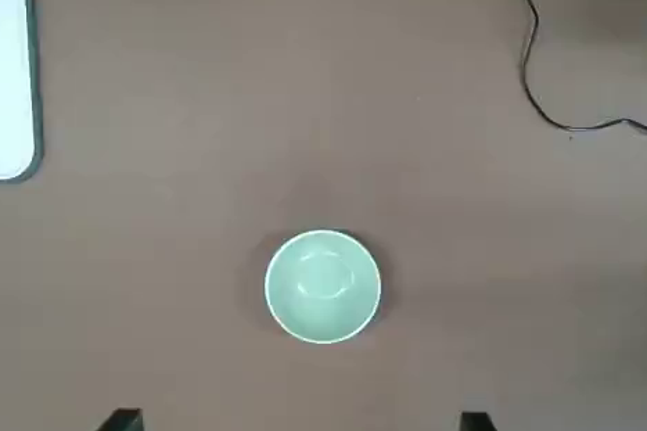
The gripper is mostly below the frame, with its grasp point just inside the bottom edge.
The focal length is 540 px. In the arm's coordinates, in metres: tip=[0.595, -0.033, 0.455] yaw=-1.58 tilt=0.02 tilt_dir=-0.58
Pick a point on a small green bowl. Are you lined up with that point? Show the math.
Small green bowl: pixel (323, 276)
Going straight down, the gripper lands at: (327, 249)
Offset right in the image ≈ -0.005 m
Offset up in the image ≈ -0.030 m
Image right, in the arm's axes = (cos(yaw), sin(yaw)) = (cos(-1.58), sin(-1.58)) = (-0.009, -1.000)
Image up, in the arm's axes = (-sin(yaw), cos(yaw)) = (1.000, -0.009)
Move = offset right × image right + offset up × image up = -0.005 × (-0.009, -1.000) + (-0.030) × (1.000, -0.009) = (-0.030, 0.005) m
New position = tip + move = (0.595, -0.033) + (-0.030, 0.005) = (0.565, -0.028) m
Length of the move = √((-0.030)² + 0.005²) = 0.030 m
Lined up (within 0.02 m)? 0.030 ≥ 0.02, so no
